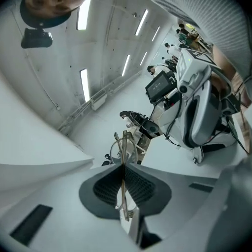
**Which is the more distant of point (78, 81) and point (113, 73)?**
point (113, 73)

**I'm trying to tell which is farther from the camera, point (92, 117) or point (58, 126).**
point (92, 117)

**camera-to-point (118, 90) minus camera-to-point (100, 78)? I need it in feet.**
5.5

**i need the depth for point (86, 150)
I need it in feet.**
10.3

